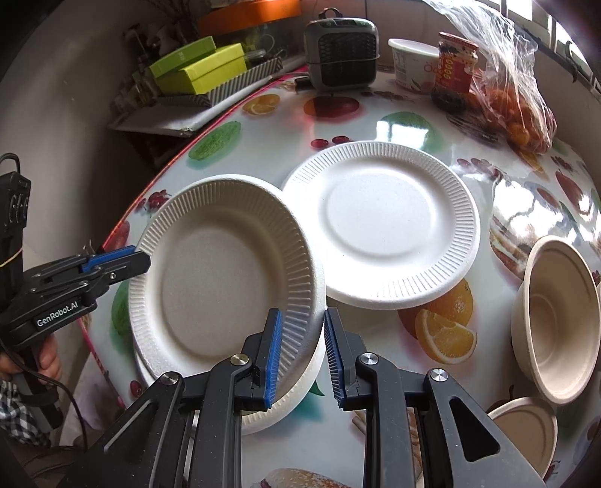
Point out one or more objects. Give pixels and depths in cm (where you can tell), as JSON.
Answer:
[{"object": "red jar", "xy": [455, 68]}, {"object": "tilted white paper plate", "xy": [222, 270], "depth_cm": 15.8}, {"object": "tub", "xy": [411, 64]}, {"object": "small heater", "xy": [340, 54]}]

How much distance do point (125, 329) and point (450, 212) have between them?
33.0 cm

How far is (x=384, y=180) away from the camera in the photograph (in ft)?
0.651

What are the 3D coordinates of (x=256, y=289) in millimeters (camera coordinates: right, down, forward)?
(-28, 22, 147)

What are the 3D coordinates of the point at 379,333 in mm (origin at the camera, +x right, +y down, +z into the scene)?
(55, 53, 146)

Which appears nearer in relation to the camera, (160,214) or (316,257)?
(316,257)

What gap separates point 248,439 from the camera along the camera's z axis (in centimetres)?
12.3

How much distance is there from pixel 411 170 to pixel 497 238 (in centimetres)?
10.8

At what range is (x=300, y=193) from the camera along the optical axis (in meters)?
0.200

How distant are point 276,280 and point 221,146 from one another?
0.236 m

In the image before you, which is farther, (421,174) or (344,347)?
(421,174)

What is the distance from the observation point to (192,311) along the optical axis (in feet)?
0.506

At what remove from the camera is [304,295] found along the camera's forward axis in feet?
0.412

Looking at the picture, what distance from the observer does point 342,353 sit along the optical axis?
8.2 centimetres

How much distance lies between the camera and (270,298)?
0.141 meters

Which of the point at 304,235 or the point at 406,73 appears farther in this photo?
the point at 406,73

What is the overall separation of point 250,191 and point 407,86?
1.222 feet

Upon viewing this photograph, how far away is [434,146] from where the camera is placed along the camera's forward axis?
0.221 m
